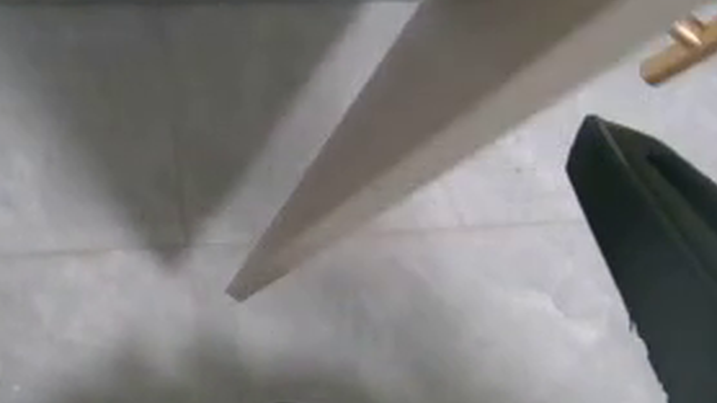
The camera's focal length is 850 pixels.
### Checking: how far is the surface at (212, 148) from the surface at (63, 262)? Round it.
roughly 8 inches

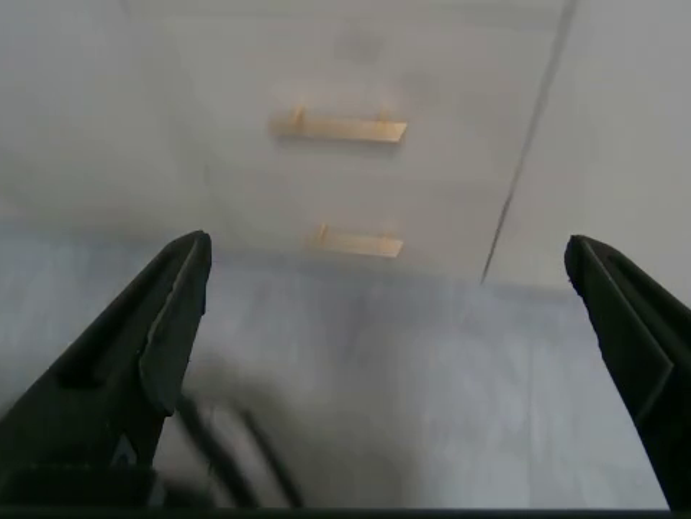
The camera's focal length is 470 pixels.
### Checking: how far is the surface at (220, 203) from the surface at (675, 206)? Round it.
roughly 26 inches

